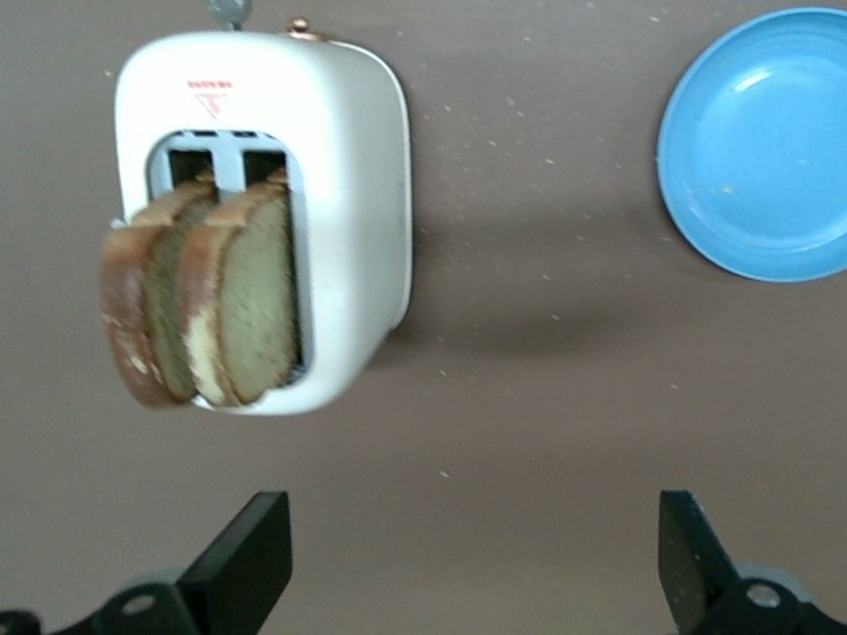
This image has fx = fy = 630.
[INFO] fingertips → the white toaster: 230 mm.
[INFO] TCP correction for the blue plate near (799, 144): 223 mm right; 127 mm up.
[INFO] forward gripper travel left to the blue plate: 319 mm.
